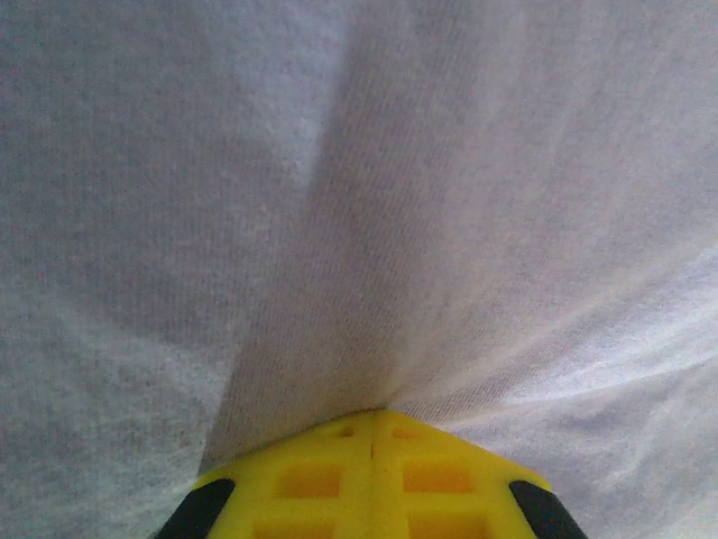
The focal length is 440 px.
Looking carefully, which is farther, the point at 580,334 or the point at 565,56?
the point at 580,334

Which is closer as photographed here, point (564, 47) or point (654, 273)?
point (564, 47)

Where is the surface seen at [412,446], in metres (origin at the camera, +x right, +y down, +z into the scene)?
(0.008, 0.029, 0.074)

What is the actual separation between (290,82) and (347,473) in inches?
2.27

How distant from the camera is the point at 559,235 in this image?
0.095 m

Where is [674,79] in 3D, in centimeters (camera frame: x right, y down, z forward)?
(6.2, -3.8, 8.6)

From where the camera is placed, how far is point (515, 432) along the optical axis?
124 mm

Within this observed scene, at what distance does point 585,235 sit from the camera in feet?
0.321

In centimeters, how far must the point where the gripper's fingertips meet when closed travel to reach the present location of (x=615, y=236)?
7.2

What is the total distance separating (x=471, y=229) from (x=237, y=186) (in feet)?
0.146

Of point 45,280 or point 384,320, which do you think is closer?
point 45,280

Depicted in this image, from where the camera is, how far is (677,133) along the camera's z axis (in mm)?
94

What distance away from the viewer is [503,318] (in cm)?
10.0

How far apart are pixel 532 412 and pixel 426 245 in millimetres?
70

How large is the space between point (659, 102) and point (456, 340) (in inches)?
2.51

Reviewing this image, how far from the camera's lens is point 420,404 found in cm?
10.3

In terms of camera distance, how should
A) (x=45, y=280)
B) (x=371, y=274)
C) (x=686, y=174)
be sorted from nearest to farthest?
(x=45, y=280), (x=371, y=274), (x=686, y=174)

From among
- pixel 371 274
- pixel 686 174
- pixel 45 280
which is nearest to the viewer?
pixel 45 280

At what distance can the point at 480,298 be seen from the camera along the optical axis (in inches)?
3.72

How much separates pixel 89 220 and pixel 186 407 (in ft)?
0.123

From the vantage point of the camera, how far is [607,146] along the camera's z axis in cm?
8.8

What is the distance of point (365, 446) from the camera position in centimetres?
7.3

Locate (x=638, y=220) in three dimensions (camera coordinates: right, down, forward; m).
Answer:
(0.064, -0.012, 0.102)

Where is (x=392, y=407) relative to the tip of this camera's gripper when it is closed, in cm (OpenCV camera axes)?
(0.5, -0.4, 0.7)

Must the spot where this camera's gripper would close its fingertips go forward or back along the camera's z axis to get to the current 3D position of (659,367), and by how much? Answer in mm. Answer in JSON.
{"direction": "forward", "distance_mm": 41}

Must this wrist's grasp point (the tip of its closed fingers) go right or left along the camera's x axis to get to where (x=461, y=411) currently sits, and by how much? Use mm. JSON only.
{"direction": "right", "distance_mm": 23}

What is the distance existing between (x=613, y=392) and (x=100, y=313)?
138 mm
